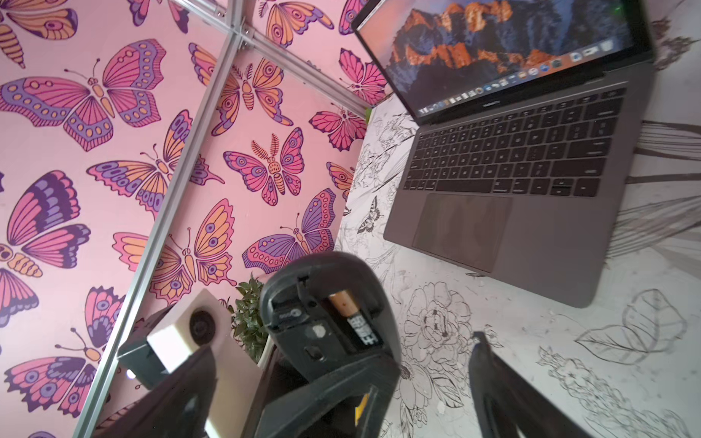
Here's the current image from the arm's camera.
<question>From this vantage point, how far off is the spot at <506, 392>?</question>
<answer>7.7 centimetres.</answer>
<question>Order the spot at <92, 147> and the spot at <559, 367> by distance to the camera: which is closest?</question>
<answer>The spot at <559, 367>.</answer>
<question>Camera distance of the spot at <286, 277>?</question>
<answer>11.0 centimetres.</answer>
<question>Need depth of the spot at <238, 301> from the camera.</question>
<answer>47.9 centimetres.</answer>
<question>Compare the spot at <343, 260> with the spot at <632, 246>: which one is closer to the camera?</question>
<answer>The spot at <343, 260>.</answer>
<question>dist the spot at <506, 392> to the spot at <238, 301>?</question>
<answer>48.8 centimetres.</answer>
